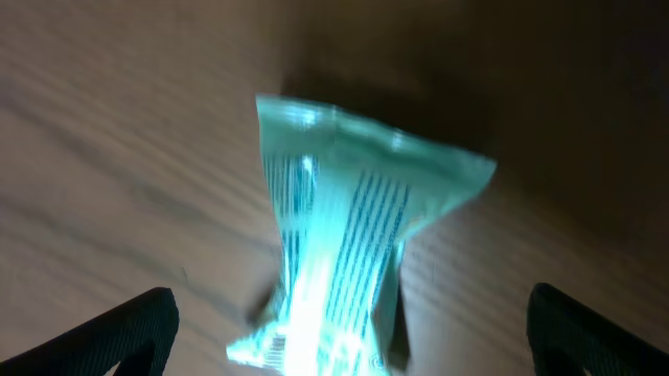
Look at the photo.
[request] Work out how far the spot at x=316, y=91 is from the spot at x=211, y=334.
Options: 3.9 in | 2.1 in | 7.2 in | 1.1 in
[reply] 3.9 in
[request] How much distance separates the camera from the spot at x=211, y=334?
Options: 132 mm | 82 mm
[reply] 82 mm
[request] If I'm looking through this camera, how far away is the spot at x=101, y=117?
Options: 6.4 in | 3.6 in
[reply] 6.4 in
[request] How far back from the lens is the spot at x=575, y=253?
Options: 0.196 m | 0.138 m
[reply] 0.138 m
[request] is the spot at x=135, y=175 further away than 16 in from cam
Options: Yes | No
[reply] No
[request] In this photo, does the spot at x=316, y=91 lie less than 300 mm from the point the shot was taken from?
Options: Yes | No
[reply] Yes
